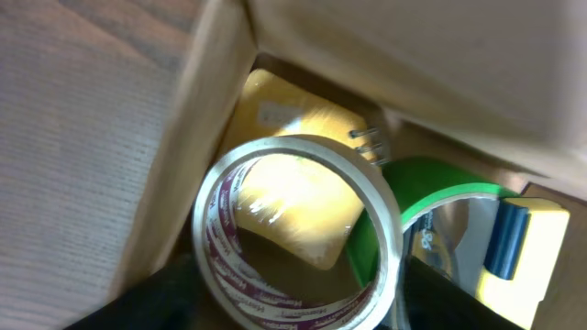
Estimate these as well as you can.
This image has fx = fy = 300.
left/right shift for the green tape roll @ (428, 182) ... Right by 6.0 centimetres
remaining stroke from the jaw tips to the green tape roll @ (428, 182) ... 4.6 centimetres
